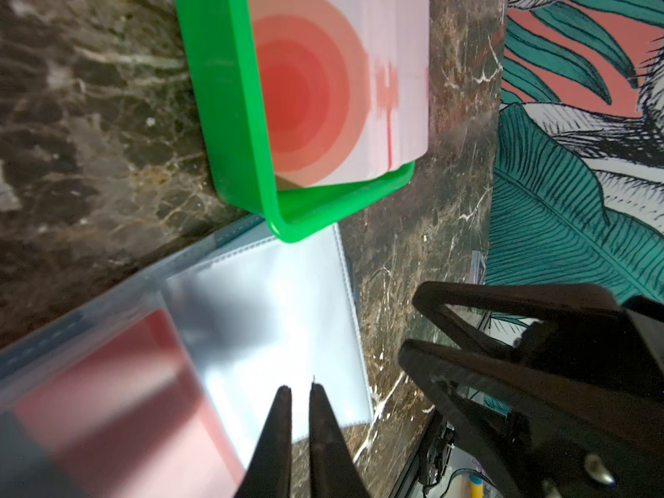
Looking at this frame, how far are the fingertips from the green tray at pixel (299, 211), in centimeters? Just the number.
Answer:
6.0
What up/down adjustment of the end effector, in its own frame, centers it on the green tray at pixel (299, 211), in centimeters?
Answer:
up by 5.7
